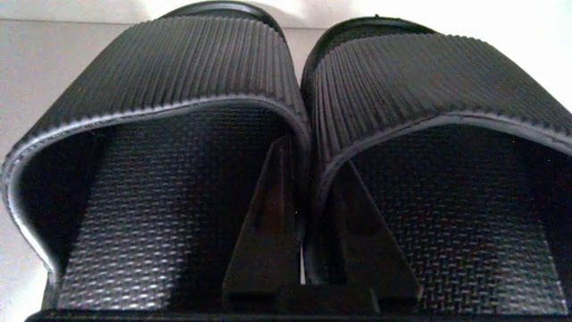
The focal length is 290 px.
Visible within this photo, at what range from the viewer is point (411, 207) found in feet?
0.60

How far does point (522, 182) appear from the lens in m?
0.18

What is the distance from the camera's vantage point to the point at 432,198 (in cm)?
18.6

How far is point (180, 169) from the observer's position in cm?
17.8

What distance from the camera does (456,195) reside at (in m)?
0.18

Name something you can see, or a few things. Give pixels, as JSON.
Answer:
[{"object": "black slippers", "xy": [179, 116]}]

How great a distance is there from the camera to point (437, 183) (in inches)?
7.57

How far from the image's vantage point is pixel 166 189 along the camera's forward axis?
16.9 cm
